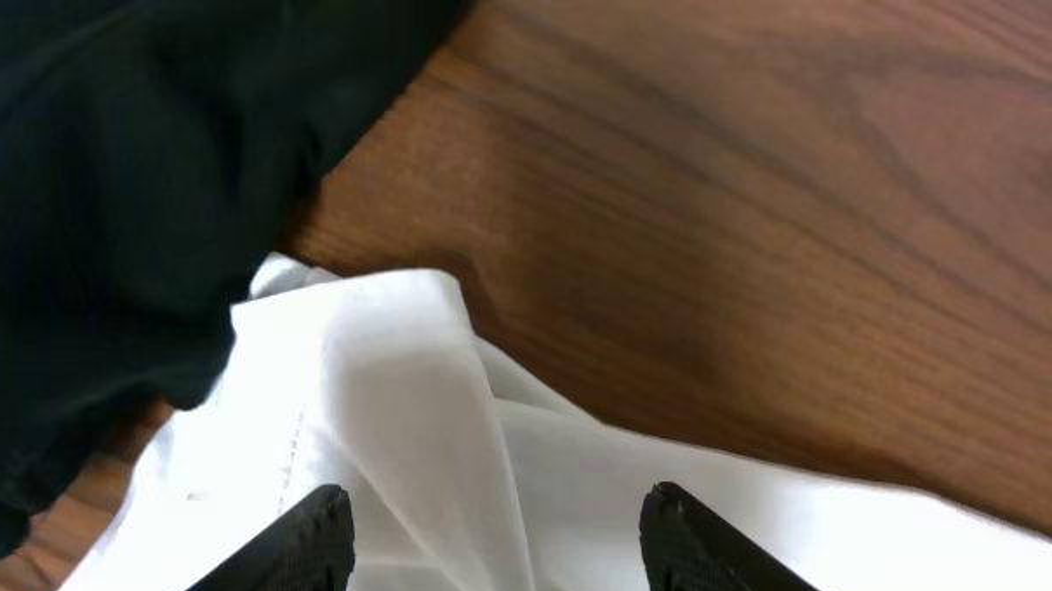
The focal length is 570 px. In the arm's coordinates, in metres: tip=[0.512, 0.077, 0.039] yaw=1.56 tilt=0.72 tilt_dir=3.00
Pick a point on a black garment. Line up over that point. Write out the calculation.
Black garment: pixel (150, 119)
Where the gripper would land: (473, 498)
Error right in the picture ≈ -0.076 m
Error up in the picture ≈ 0.079 m
Picture right, in the arm's axes = (cos(yaw), sin(yaw)) = (cos(1.56), sin(1.56)) = (0.011, 1.000)
Picture up, in the arm's axes = (-sin(yaw), cos(yaw)) = (-1.000, 0.011)
Move = error right × picture right + error up × picture up = -0.076 × (0.011, 1.000) + 0.079 × (-1.000, 0.011) = (-0.080, -0.075) m
Goal = tip + move = (0.512, 0.077) + (-0.080, -0.075) = (0.432, 0.002) m
Distance to move = √((-0.080)² + (-0.075)²) = 0.110 m
Lined up already (within 0.02 m)? 0.110 ≥ 0.02, so no
